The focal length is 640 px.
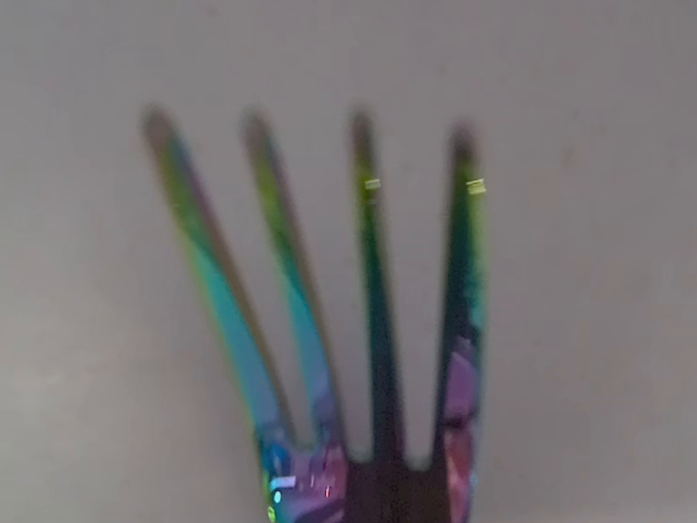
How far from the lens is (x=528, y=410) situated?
0.08m

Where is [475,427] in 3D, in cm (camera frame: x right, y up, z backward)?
(1.6, -1.9, -7.6)

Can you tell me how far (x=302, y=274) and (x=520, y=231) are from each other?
2.3 cm

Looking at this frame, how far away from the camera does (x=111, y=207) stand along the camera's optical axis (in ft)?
0.21

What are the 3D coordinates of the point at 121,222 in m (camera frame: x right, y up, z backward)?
(-0.022, 0.003, -0.064)

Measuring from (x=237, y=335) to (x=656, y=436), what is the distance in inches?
2.12

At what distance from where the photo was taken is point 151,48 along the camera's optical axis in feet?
0.20

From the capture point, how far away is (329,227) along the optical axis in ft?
0.22

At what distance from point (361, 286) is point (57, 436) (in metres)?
0.04

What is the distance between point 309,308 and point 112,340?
0.02 meters

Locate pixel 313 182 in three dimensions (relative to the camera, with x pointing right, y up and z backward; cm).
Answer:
(-0.3, 0.7, -6.4)

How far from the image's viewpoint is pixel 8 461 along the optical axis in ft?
0.24

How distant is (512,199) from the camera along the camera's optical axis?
2.64 inches

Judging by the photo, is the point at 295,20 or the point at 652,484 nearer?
the point at 295,20

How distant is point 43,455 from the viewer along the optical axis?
0.07 meters

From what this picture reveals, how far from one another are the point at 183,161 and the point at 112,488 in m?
0.04

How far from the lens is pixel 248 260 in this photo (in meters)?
0.07

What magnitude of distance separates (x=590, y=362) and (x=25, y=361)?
6.4 cm

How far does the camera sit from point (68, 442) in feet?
0.24

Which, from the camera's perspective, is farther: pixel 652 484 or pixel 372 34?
pixel 652 484
